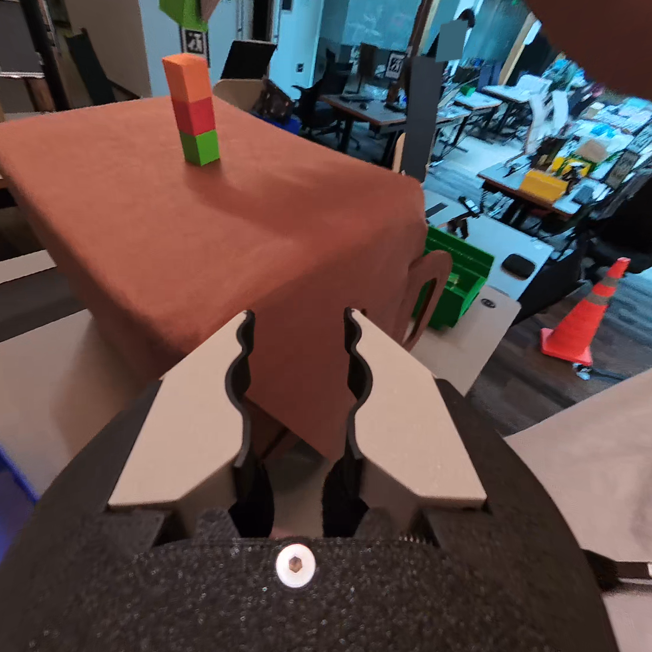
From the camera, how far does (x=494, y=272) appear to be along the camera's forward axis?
58.01 inches

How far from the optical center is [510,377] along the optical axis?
218.1cm

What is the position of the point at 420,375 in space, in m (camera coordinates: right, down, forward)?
(0.027, 0.015, 0.096)

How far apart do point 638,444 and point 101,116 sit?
1.845 ft

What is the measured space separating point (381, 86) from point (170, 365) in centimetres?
578.7

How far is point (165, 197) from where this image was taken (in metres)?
0.263

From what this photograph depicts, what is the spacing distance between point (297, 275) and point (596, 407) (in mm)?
248

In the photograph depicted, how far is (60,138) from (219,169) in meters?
0.167

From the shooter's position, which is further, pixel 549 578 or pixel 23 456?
pixel 23 456

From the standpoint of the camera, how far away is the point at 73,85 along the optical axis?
4.023 meters

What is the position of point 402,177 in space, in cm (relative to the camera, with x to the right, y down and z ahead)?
(6.9, -13.8, 31.4)

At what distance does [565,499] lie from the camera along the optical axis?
22.0 centimetres

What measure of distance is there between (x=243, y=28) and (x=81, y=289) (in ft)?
19.969

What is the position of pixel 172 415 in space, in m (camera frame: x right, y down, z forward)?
(-0.039, 0.022, 0.076)

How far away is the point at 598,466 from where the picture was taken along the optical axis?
8.78 inches

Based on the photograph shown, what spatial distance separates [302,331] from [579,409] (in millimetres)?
235

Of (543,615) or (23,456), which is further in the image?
(23,456)

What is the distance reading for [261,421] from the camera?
0.250m

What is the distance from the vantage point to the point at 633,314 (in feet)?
10.259

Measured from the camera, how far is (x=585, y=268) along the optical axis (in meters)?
3.114
